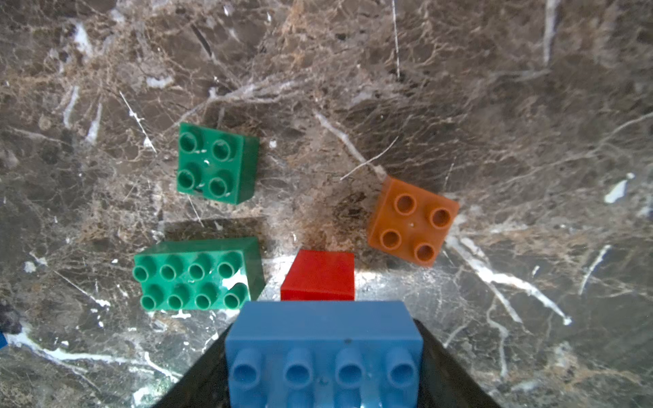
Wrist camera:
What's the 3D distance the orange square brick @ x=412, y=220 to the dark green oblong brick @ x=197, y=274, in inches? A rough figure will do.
Close to 4 in.
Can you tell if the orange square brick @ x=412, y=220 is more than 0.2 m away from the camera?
no
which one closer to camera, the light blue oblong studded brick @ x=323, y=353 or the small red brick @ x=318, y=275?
The light blue oblong studded brick is closest.
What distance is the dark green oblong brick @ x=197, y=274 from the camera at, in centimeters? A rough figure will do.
Somewhere near 12 cm.
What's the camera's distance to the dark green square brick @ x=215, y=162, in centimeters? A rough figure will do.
Around 11 cm.
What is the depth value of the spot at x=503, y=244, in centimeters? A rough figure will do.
Its depth is about 12 cm.
